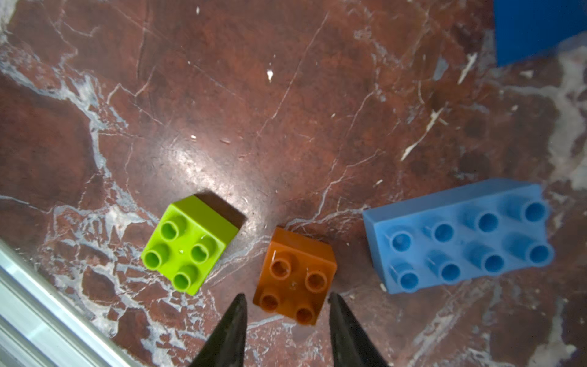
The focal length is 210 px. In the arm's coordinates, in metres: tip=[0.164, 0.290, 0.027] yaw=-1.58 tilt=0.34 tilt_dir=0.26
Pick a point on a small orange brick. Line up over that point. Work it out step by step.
Small orange brick: pixel (295, 275)
Spot straight below the gripper: (288, 302)
Gap right in the image ≈ 0.004 m
Gap up in the image ≈ 0.014 m
Image right, in the arm's axes = (cos(yaw), sin(yaw)) = (cos(-1.58), sin(-1.58)) = (-0.009, -1.000)
Image up, in the arm's axes = (-sin(yaw), cos(yaw)) = (1.000, -0.009)
Move = gap right · image right + gap up · image up = 0.004 · (-0.009, -1.000) + 0.014 · (1.000, -0.009) = (0.014, -0.004) m
New position = tip + move = (0.164, 0.290) + (0.014, -0.004) = (0.178, 0.286) m
Distance to move = √(0.014² + (-0.004)²) = 0.015 m
Lined up to begin with (within 0.02 m)? 0.015 < 0.02, so yes
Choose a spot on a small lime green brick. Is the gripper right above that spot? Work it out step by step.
Small lime green brick: pixel (187, 242)
Spot straight below the gripper: (288, 302)
Gap right in the image ≈ -0.047 m
Gap up in the image ≈ 0.026 m
Image right, in the arm's axes = (cos(yaw), sin(yaw)) = (cos(-1.58), sin(-1.58)) = (-0.009, -1.000)
Image up, in the arm's axes = (-sin(yaw), cos(yaw)) = (1.000, -0.009)
Move = gap right · image right + gap up · image up = -0.047 · (-0.009, -1.000) + 0.026 · (1.000, -0.009) = (0.026, 0.047) m
New position = tip + move = (0.164, 0.290) + (0.026, 0.047) = (0.190, 0.337) m
Distance to move = √(0.026² + 0.047²) = 0.054 m
Lined up (within 0.02 m)? 0.054 ≥ 0.02, so no
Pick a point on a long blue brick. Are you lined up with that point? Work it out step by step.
Long blue brick: pixel (457, 235)
Spot straight below the gripper: (288, 302)
Gap right in the image ≈ 0.070 m
Gap up in the image ≈ 0.034 m
Image right, in the arm's axes = (cos(yaw), sin(yaw)) = (cos(-1.58), sin(-1.58)) = (-0.009, -1.000)
Image up, in the arm's axes = (-sin(yaw), cos(yaw)) = (1.000, -0.009)
Move = gap right · image right + gap up · image up = 0.070 · (-0.009, -1.000) + 0.034 · (1.000, -0.009) = (0.033, -0.070) m
New position = tip + move = (0.164, 0.290) + (0.033, -0.070) = (0.197, 0.220) m
Distance to move = √(0.033² + (-0.070)²) = 0.077 m
Lined up (within 0.02 m)? 0.077 ≥ 0.02, so no
